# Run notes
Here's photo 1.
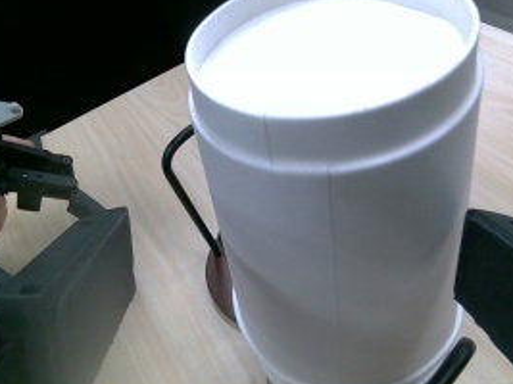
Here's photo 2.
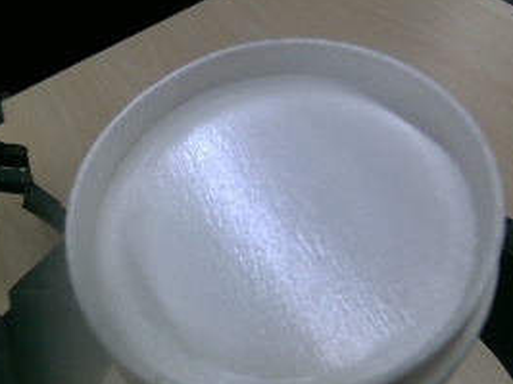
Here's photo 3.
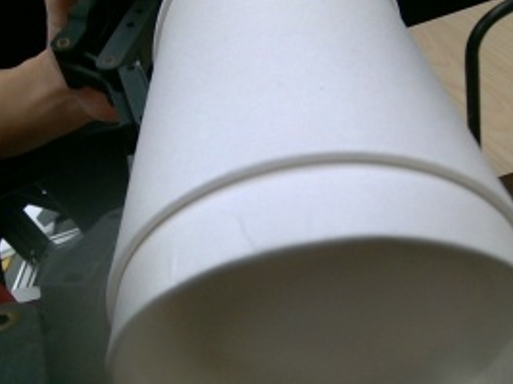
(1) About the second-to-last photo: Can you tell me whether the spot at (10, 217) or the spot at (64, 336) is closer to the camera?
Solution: the spot at (64, 336)
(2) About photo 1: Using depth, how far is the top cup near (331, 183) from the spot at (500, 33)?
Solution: 50.5 centimetres
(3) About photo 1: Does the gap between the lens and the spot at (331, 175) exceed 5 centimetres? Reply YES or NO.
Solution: YES
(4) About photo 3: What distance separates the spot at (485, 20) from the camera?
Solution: 19.2 centimetres
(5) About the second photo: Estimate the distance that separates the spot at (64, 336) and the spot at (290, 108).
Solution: 5.9 centimetres
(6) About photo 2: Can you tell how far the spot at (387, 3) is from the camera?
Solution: 47.3 centimetres
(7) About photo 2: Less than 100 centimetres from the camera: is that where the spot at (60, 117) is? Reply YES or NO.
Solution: YES
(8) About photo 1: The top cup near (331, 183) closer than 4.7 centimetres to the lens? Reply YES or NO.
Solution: NO
